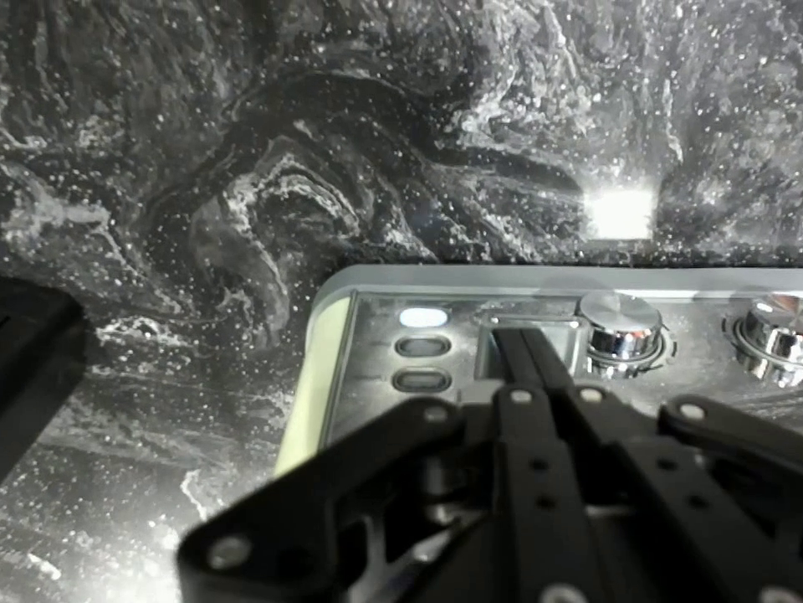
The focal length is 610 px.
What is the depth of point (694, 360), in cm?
20.8
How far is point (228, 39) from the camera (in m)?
0.21
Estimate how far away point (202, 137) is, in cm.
22.8
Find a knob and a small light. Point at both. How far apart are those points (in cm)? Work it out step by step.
Knob: at (625, 319), depth ≈ 20.2 cm
Small light: at (417, 316), depth ≈ 21.3 cm
Gap in the image plane ≈ 6.8 cm
Depth gap = 21.3 - 20.2 = 1.1 cm
Straight-line distance = √(gap in the image plane² + depth gap²) = √(6.8² + 1.1²) = 6.9 cm
